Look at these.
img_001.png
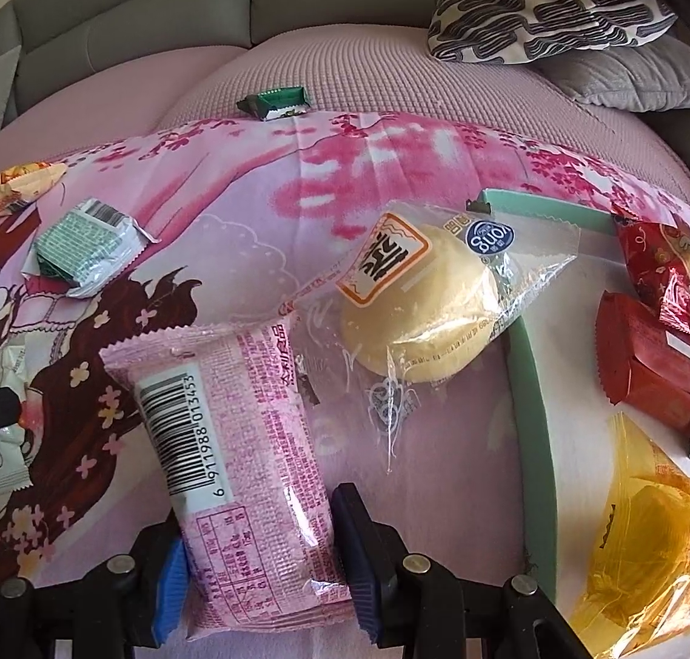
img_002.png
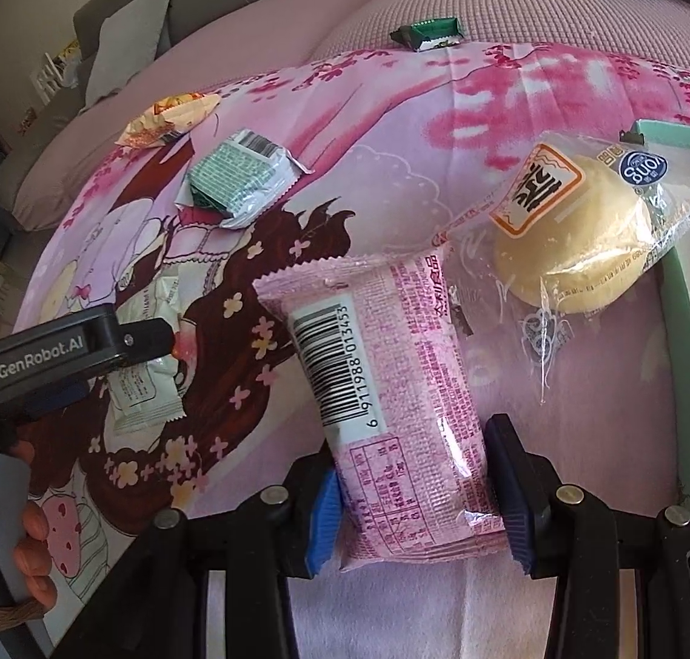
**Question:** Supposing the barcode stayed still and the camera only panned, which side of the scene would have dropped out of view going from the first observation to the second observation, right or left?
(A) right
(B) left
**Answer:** A

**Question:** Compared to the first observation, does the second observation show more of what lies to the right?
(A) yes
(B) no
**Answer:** B

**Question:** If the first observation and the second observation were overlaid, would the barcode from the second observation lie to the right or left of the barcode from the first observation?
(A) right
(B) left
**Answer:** A

